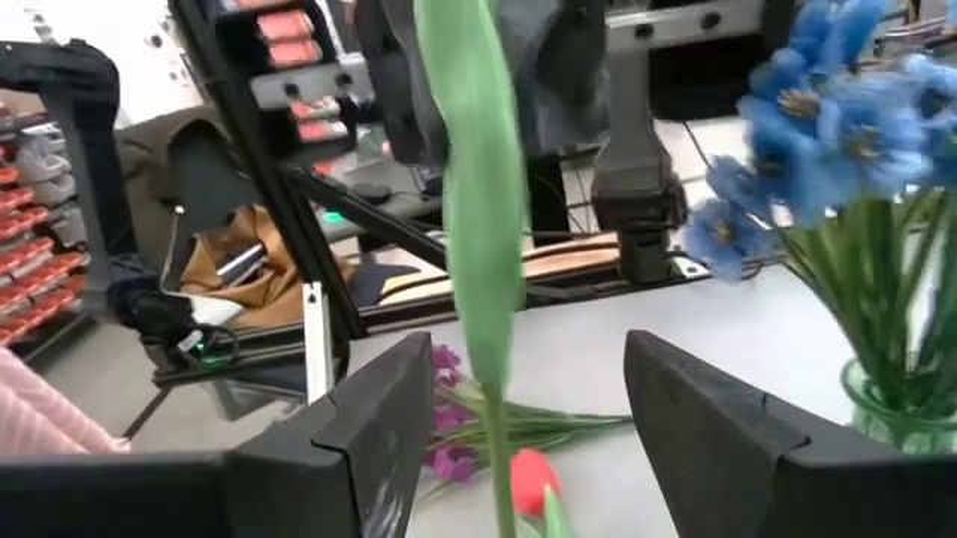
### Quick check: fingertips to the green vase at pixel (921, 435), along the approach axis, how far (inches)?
That'd be 3.3in.

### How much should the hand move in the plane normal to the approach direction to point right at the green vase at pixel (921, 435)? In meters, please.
Move the gripper 0.188m to the right and 0.090m down.

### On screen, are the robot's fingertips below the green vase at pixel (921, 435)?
No.

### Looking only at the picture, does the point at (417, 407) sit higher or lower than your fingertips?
In the picture, the point at (417, 407) appears lower than the fingertips.

